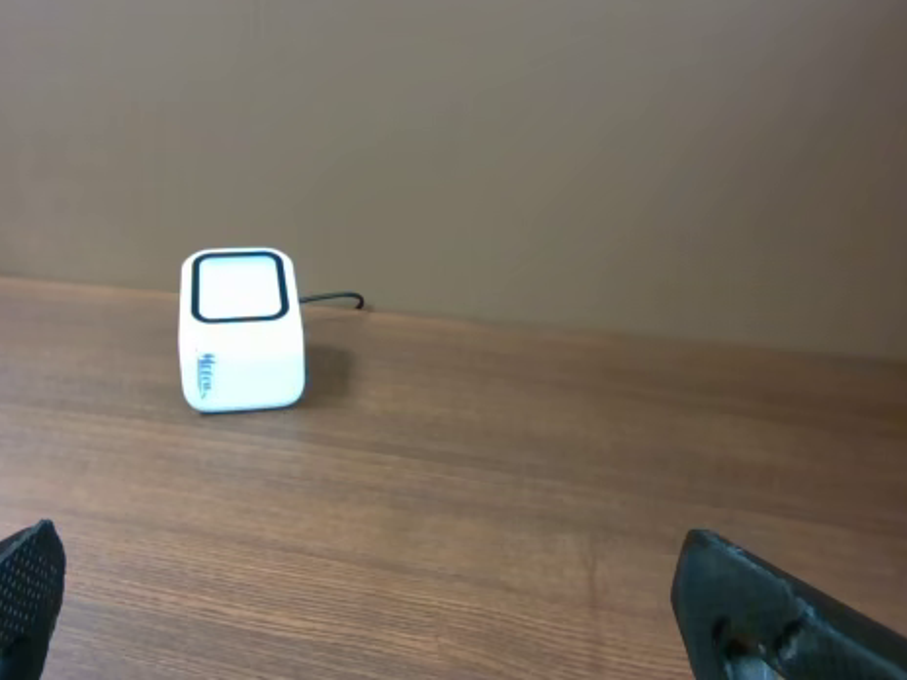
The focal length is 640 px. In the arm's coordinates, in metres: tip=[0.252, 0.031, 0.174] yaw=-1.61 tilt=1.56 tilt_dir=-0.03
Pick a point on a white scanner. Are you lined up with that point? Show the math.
White scanner: at (243, 340)
Where the gripper would land, going straight down: below the image
Offset right in the image ≈ -0.089 m
Offset up in the image ≈ 0.335 m
Image right, in the arm's axes = (cos(yaw), sin(yaw)) = (cos(-1.61), sin(-1.61)) = (-0.039, -0.999)
Image up, in the arm's axes = (-sin(yaw), cos(yaw)) = (0.999, -0.039)
Move = offset right × image right + offset up × image up = -0.089 × (-0.039, -0.999) + 0.335 × (0.999, -0.039) = (0.338, 0.076) m
New position = tip + move = (0.252, 0.031) + (0.338, 0.076) = (0.590, 0.107) m
Distance to move = √(0.338² + 0.076²) = 0.346 m
Lined up (within 0.02 m)? 0.346 ≥ 0.02, so no
